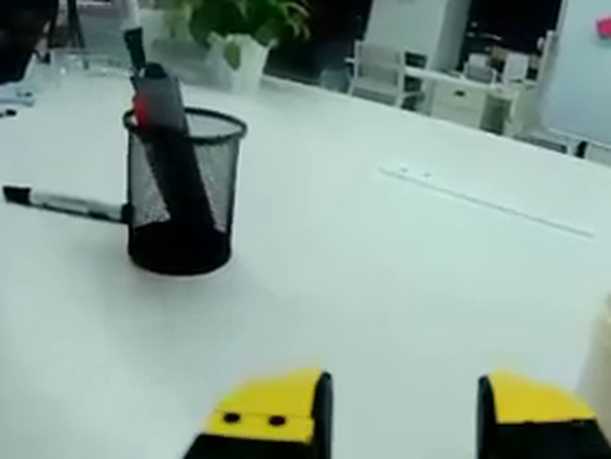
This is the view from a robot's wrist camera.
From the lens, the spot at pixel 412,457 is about 18.8 centimeters away.
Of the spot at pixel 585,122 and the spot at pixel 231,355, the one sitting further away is the spot at pixel 585,122.
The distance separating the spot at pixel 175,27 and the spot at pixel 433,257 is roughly 101.6 centimeters.
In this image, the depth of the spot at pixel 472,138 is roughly 95.2 centimeters.
